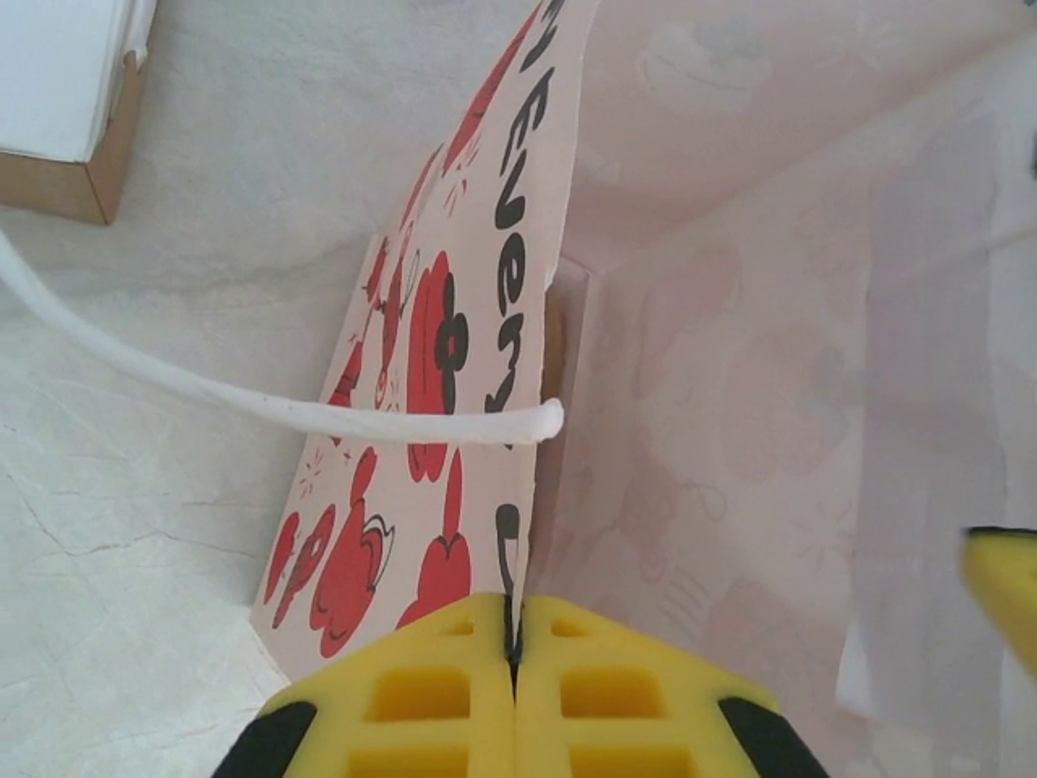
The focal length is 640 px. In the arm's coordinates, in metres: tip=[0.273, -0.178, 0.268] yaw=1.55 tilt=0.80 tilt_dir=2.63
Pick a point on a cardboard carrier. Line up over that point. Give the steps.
Cardboard carrier: pixel (736, 227)
Where the gripper would land: (342, 585)
Offset right in the image ≈ 0.139 m
Offset up in the image ≈ 0.133 m
Image right, in the arm's axes = (cos(yaw), sin(yaw)) = (cos(1.55), sin(1.55)) = (0.021, 1.000)
Image up, in the arm's axes = (-sin(yaw), cos(yaw)) = (-1.000, 0.021)
Move = offset right × image right + offset up × image up = 0.139 × (0.021, 1.000) + 0.133 × (-1.000, 0.021) = (-0.130, 0.142) m
New position = tip + move = (0.273, -0.178) + (-0.130, 0.142) = (0.143, -0.036) m
Distance to move = √((-0.130)² + 0.142²) = 0.193 m
Lined up before the move (within 0.02 m)? 0.193 ≥ 0.02, so no
